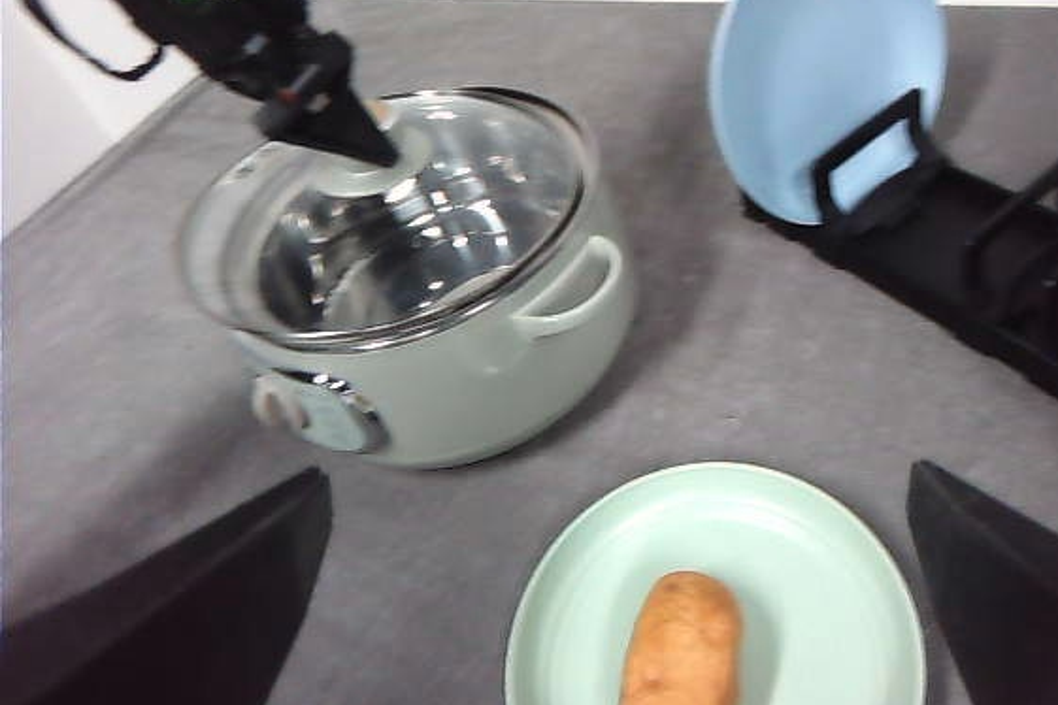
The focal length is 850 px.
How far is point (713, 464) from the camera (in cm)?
47.6
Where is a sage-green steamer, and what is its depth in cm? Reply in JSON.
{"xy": [512, 385], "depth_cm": 48.1}
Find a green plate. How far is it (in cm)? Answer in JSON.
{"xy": [811, 594], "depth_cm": 43.7}
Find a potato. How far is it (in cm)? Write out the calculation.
Pixel: (679, 658)
Opposite edges: (626, 654), (737, 664)
Size in the image = √((737 - 626)² + (664 - 654)²) = 111 px
True size ≈ 5.0 cm
Distance = focal length · true size / size in the image = 850 · 5.0 / 111 = 38.3 cm
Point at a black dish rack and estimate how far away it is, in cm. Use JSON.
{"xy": [1057, 293], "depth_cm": 47.1}
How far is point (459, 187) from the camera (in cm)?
61.6
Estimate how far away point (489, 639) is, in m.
0.464
